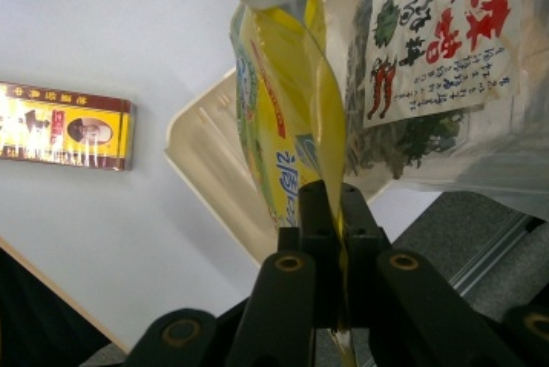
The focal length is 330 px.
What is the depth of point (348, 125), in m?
0.276
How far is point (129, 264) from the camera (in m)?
0.302
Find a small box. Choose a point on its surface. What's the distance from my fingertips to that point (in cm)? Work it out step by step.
Where the fingertips would meet: at (325, 203), depth: about 11.2 cm
Small box: at (40, 125), depth: about 25.9 cm
Forward = object depth - fingertip depth = 25.9 - 11.2 = 14.7 cm
Right of the fingertips: about -21.1 cm
Down from the fingertips: about -5.3 cm
Total distance = sqrt(forward^2 + right^2 + down^2) = sqrt(14.7^2 + (-21.1)^2 + (-5.3)^2) = 26.3 cm
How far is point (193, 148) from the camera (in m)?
0.295
